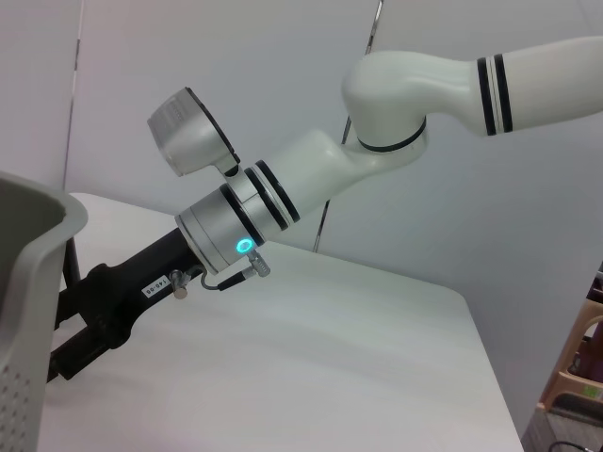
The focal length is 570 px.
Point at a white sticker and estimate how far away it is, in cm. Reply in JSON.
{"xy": [155, 286], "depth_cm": 42.1}
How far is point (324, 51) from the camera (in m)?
0.756
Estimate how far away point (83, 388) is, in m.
0.437
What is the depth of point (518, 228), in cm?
79.2
